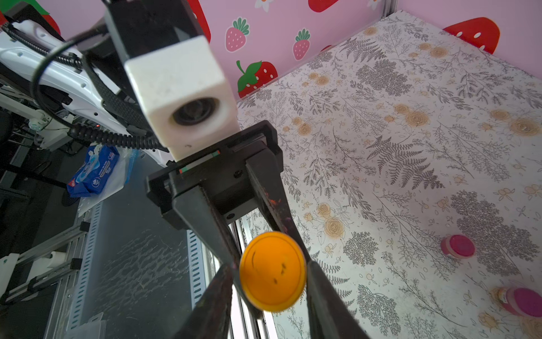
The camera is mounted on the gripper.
How big is the gap between the gripper tips and the orange lid at (x=272, y=275)? Give it in mm.
=> 12 mm.
